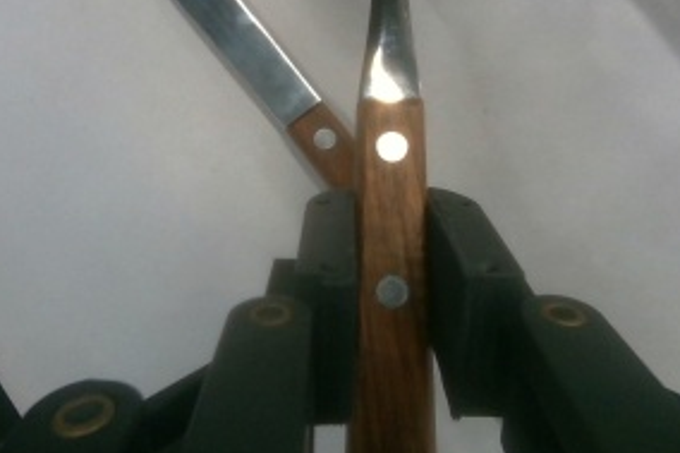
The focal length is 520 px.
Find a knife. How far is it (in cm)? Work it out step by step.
Pixel: (231, 20)
Opposite edges: (219, 53), (258, 22)
Apparent size = sqrt((258 - 219)^2 + (53 - 22)^2) = 50 px
Actual size ≈ 1.5 cm
Depth = focal length * actual size / apparent size = 520 * 1.5 / 50 = 15.6 cm
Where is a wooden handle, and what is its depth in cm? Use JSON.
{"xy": [391, 267], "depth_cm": 8.2}
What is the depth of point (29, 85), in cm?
15.2
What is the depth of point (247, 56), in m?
0.152
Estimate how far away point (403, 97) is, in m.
0.088
